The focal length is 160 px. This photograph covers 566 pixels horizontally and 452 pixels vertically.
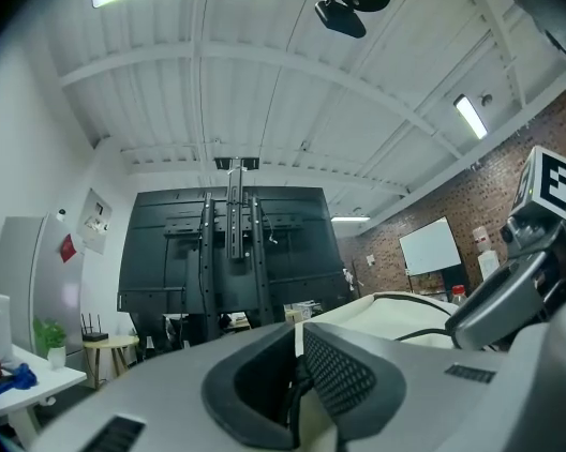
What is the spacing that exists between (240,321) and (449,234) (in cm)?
379.8

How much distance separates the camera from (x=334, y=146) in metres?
2.360

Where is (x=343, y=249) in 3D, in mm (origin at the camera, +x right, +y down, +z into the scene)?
(2156, 812, 5460)

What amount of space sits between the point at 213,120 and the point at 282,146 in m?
0.997

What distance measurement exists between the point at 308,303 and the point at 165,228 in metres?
2.857

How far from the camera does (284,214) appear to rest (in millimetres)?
836

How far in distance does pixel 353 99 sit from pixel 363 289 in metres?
5.195

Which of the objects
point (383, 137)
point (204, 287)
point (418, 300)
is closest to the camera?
point (418, 300)

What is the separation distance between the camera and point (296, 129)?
203.8cm

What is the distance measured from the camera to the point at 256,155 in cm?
240.2

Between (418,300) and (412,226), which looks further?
(412,226)

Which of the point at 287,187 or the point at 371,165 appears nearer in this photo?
the point at 287,187

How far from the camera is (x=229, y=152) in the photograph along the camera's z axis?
225.5cm

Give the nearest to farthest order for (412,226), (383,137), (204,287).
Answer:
(204,287), (383,137), (412,226)

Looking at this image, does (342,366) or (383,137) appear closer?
(342,366)

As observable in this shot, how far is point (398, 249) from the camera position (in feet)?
12.223

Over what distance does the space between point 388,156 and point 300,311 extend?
3462 millimetres

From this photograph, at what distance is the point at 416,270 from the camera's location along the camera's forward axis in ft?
8.865

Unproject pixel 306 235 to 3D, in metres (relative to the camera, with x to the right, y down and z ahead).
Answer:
(0.128, 0.050, 0.895)

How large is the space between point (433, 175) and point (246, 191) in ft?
15.288

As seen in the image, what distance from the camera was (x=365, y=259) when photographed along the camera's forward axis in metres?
4.845

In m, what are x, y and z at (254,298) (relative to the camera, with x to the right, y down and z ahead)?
(-0.129, 0.316, 0.669)

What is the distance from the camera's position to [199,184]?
2.744 meters
